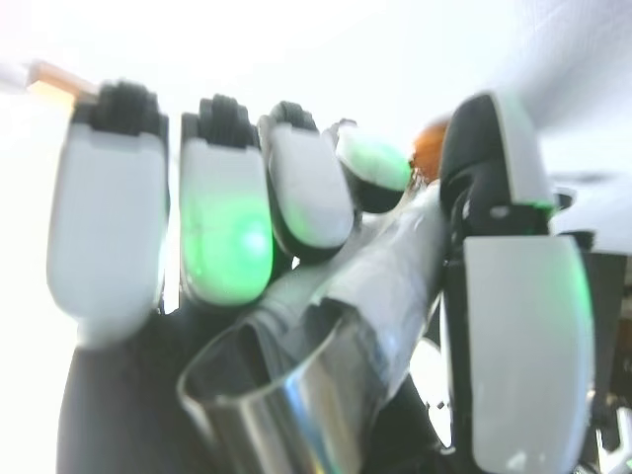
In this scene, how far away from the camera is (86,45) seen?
0.563 feet

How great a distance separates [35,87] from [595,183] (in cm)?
42.5

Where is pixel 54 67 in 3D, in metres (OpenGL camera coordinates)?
(-0.172, 0.122, -0.193)

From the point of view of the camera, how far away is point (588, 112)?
16.4cm

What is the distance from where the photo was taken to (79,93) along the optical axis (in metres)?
0.208

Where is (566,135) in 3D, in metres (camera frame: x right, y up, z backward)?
(0.158, 0.075, -0.191)

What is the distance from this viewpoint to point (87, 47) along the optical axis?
0.173m

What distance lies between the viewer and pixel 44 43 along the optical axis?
0.172 metres

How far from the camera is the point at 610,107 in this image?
0.156 m

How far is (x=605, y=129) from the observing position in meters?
0.176

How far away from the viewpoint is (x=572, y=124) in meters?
0.179

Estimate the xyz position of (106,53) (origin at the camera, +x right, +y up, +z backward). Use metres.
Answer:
(-0.126, 0.120, -0.178)

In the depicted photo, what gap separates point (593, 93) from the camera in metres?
0.149
